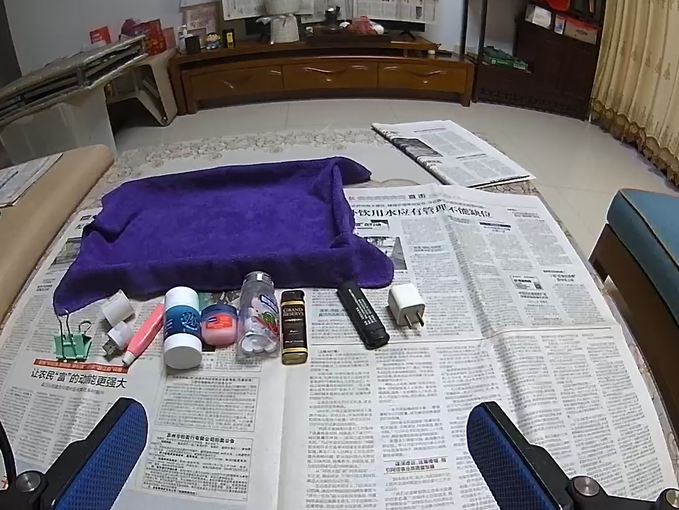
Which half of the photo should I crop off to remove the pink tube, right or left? left
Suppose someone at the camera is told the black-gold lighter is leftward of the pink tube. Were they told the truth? no
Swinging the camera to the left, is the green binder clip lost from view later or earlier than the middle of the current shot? later
